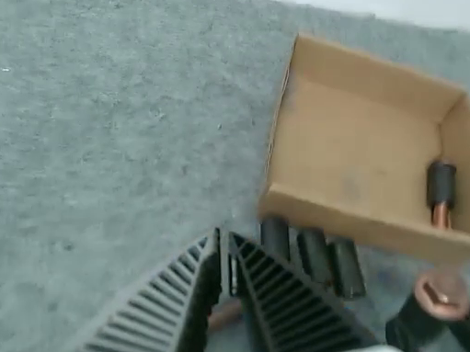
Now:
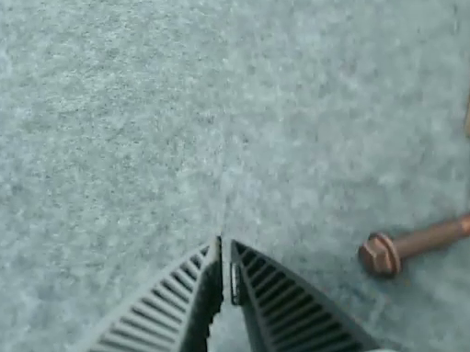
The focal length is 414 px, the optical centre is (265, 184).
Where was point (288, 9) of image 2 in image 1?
[107, 110]
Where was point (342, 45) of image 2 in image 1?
[157, 143]
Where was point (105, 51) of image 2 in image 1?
out of view
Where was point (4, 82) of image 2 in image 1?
out of view
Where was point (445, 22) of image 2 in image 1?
[243, 118]
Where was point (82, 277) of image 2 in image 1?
out of view
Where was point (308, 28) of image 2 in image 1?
[126, 128]
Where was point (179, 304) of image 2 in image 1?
on the gripper
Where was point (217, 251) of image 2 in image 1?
on the gripper
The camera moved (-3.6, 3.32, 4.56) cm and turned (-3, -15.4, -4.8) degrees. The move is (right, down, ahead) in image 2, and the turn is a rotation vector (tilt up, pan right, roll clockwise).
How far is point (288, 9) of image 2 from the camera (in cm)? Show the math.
In image 1: (107, 110)
Lens distortion: small
Without the rotation = (107, 110) rotated by (3, 15.4, 4.8) degrees = (231, 85)
Disparity in y = 85 − 9 = 76 px
Pixels from centre = 85 − 184 = -99 px
Depth = (focal length × move down − pixels from centre × move ahead) / disparity = (414 × 3.32 − (-99) × 4.56) / 76 = (1374.48 − (-451.44)) / 76 = 1825.92 / 76 = 24.0 cm
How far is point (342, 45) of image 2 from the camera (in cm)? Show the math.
In image 1: (157, 143)
Lens distortion: small
Without the rotation = (157, 143) rotated by (3, 15.4, 4.8) degrees = (275, 118)
Disparity in y = 118 − 45 = 73 px
Pixels from centre = 118 − 184 = -66 px
Depth = (focal length × move down − pixels from centre × move ahead) / disparity = (414 × 3.32 − (-66) × 4.56) / 73 = (1374.48 − (-300.96)) / 73 = 1675.44 / 73 = 23.0 cm
